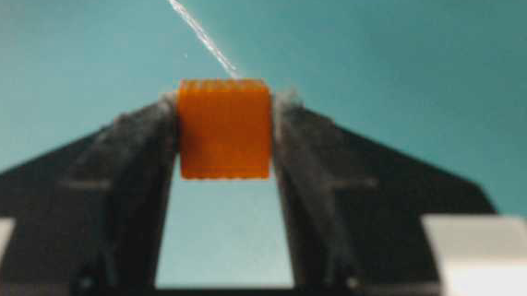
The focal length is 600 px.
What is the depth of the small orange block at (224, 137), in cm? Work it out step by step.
Real size ≈ 2.5 cm
Edge pixels: (223, 80), (225, 178)
Size in pixels = √((225 − 223)² + (178 − 80)²) = 98 px
Depth = focal length × real size / size in pixels = 600 × 2.5 / 98 = 15.3 cm
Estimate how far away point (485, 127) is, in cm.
36.4
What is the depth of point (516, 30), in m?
0.371
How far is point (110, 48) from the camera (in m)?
0.358
